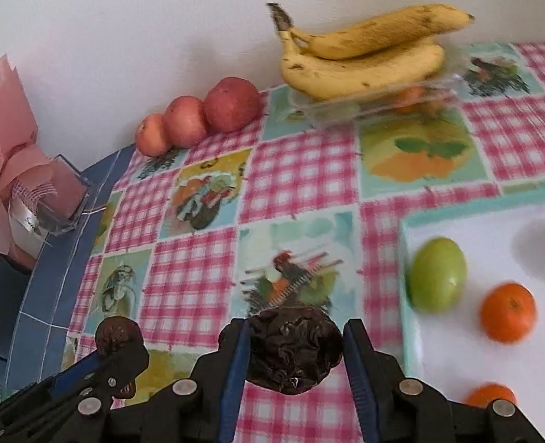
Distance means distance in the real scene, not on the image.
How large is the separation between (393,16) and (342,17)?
119 mm

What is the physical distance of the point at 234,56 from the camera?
428 mm

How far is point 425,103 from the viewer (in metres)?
0.276

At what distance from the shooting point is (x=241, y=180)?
1.173ft

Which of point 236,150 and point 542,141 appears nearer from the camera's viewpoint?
point 542,141

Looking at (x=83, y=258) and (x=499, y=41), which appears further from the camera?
(x=83, y=258)

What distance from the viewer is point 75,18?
378 millimetres

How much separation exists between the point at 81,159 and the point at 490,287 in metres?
0.804

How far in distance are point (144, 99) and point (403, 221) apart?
49.3 centimetres

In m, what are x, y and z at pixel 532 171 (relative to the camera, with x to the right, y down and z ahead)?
(0.215, -0.047, 0.198)

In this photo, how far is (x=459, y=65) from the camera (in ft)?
0.763

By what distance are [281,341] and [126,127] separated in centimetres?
59.2

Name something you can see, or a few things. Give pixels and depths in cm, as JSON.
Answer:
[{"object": "orange", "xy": [508, 311], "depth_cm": 14.1}, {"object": "green fruit", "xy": [438, 274], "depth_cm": 17.3}, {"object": "tablecloth", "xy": [295, 434], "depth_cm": 19.0}]

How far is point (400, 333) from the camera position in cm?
19.8

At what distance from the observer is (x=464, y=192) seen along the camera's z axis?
0.730 ft

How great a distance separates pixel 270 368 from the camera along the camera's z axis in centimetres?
11.5

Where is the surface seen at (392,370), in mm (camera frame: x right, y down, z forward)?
(34, 42, 78)

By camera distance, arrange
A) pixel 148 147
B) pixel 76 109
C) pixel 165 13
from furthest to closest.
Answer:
1. pixel 76 109
2. pixel 148 147
3. pixel 165 13
